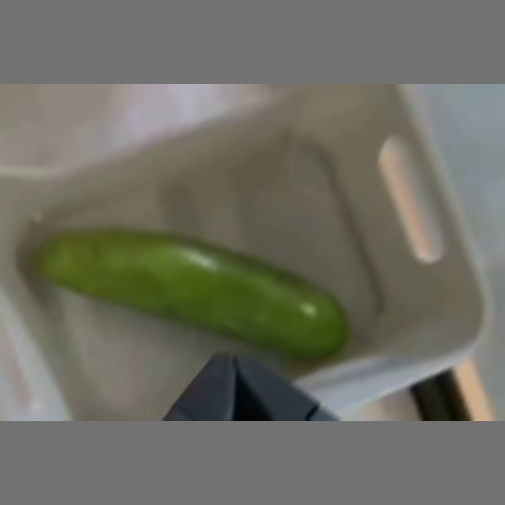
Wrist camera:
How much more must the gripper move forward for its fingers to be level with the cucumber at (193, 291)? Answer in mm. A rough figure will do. 92 mm
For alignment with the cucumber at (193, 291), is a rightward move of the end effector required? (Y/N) N
